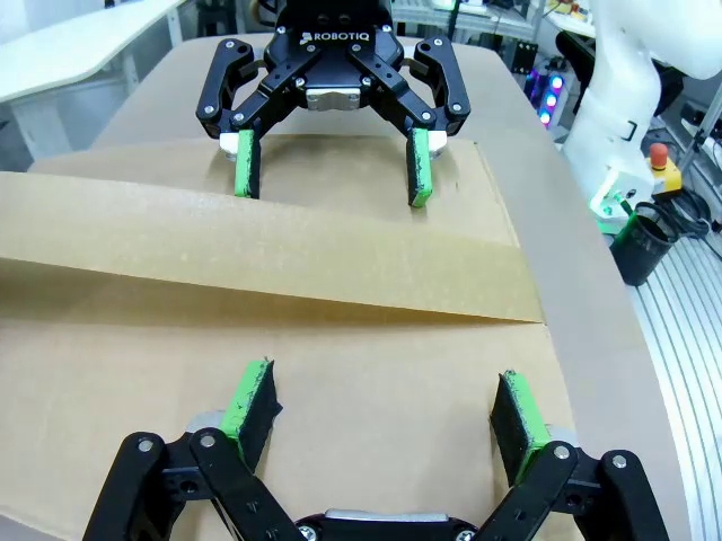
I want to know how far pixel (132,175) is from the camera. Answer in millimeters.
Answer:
229 mm
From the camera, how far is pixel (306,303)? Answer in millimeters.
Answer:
181 mm
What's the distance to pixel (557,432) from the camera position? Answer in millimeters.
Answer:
103 mm
